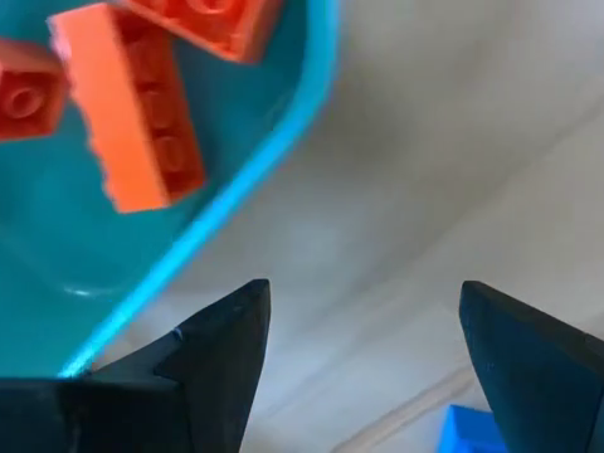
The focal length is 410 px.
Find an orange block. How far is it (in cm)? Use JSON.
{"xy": [113, 48], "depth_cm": 12.9}
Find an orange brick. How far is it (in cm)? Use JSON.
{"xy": [228, 25], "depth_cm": 13.2}
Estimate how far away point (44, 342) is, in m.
0.190
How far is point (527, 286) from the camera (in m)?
0.167
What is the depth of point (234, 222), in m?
0.182
